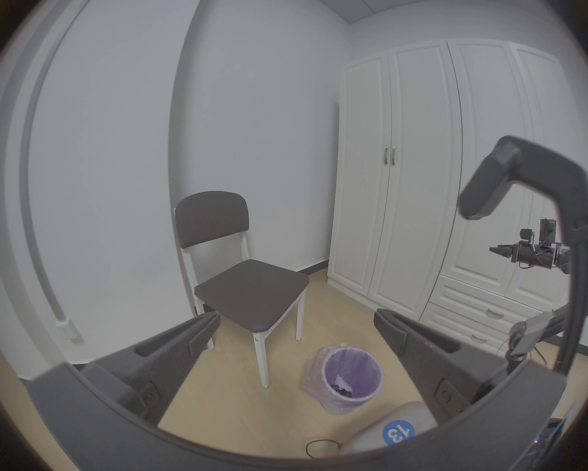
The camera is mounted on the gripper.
For my depth test, please say which of the spot at <274, 322> and the spot at <394, 217> is the farther object. -> The spot at <394, 217>.
For my depth test, please say which of the spot at <312, 183> and the spot at <300, 307> is the farther object. -> The spot at <312, 183>.
For my depth test, please say which of the spot at <279, 121> and the spot at <302, 243> is the farther object. -> The spot at <302, 243>.
What's the spatial distance between the spot at <274, 322> and the spot at <296, 270>? -> 38.3 inches.
What's the camera depth reading for the spot at <296, 270>? -> 57.8 inches.
Judging from the image, how far is the spot at <312, 183> from the spot at <302, 243>? -> 20.0 inches.
The spot at <394, 217> and the spot at <279, 121>: distance? -> 37.9 inches.
